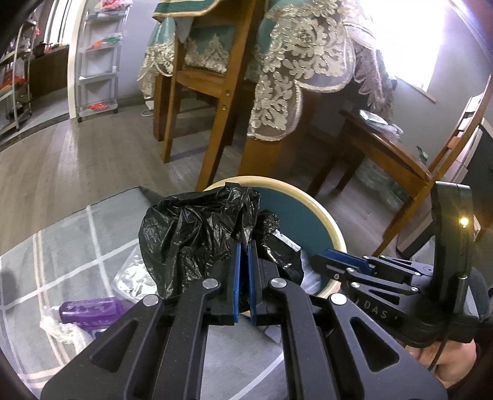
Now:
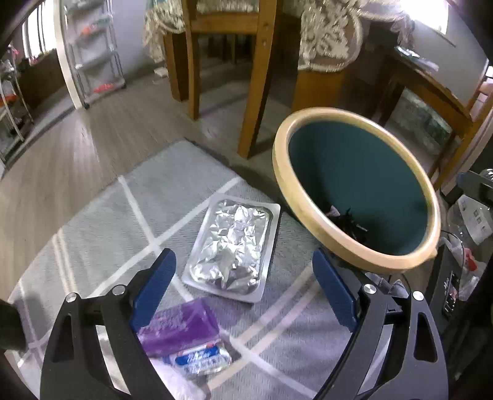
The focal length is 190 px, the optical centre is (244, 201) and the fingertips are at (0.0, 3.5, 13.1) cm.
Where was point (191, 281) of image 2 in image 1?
[115, 287]
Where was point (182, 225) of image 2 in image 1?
[119, 251]
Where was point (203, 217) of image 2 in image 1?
[133, 249]
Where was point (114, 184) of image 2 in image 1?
[83, 210]
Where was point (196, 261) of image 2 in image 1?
[120, 275]
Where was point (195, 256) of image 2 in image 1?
[121, 273]
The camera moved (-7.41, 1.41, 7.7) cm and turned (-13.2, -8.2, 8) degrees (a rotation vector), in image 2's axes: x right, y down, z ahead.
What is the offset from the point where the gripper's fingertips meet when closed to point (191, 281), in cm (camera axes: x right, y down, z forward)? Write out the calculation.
Match in image 1: (115, 287)
Lens distortion: too large to triangulate
Depth ~ 14.7 cm
Right of the camera ~ -4.5 cm
Down from the camera ~ 6.8 cm
Offset = (right, down, depth) - fingertips = (-4.5, 6.8, 14.7) - (0.0, 3.5, 13.1) = (-4.5, 3.3, 1.6) cm
Is that point where the fingertips would close? no
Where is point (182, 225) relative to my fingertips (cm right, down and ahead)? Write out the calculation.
Match in image 1: (119, 251)
Lens distortion: too large to triangulate
Depth ~ 17.5 cm
Right of the camera ~ -5.9 cm
Down from the camera ~ 2.3 cm
Offset = (right, down, depth) - fingertips = (-5.9, 2.3, 17.5) - (0.0, 3.5, 13.1) = (-5.9, -1.2, 4.4) cm
Is that point where the fingertips would close? no
